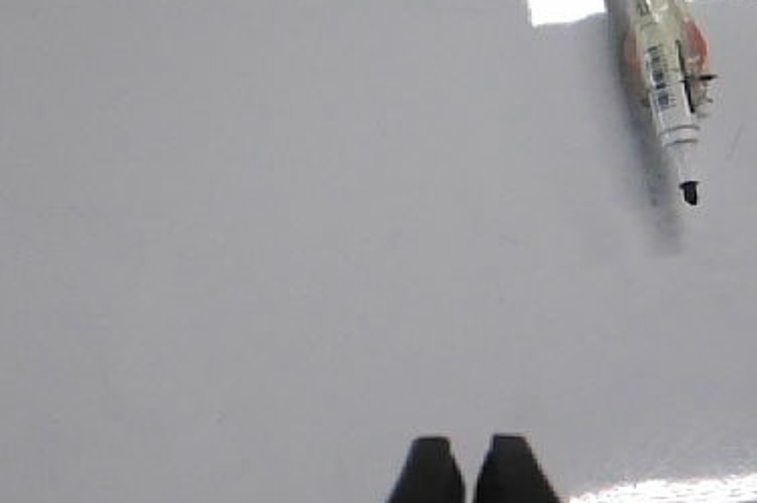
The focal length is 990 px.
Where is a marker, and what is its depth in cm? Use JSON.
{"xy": [665, 53], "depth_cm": 34.0}
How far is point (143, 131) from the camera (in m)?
0.36
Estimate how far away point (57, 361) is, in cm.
33.3
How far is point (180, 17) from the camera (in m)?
0.38
